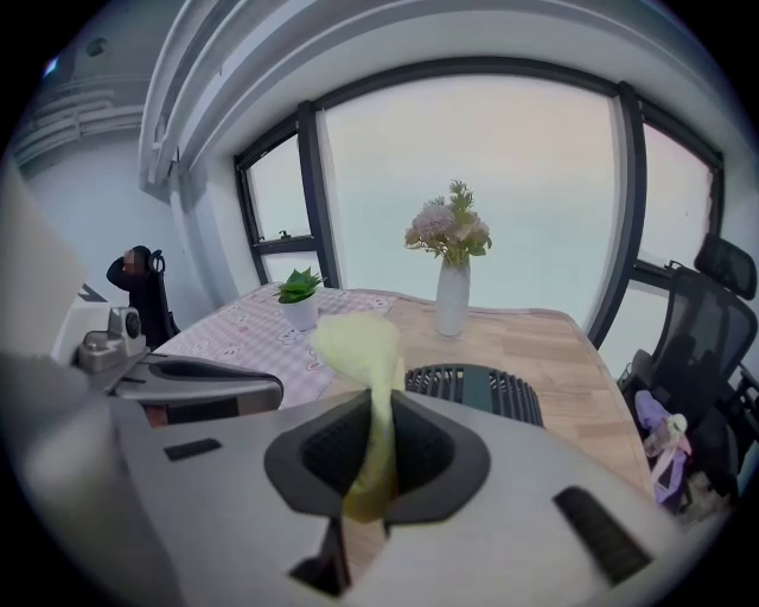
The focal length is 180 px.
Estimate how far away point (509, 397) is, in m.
0.09
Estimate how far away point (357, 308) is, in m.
0.59
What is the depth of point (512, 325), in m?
0.42
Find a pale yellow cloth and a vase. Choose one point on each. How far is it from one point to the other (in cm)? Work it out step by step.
Pale yellow cloth: pixel (359, 344), depth ≈ 11.8 cm
Vase: pixel (452, 304), depth ≈ 37.4 cm
Difference in the image plane ≈ 16.8 cm
Depth difference = 37.4 − 11.8 = 25.6 cm
Total distance = √(difference in the image plane² + depth difference²) = √(16.8² + 25.6²) = 30.6 cm
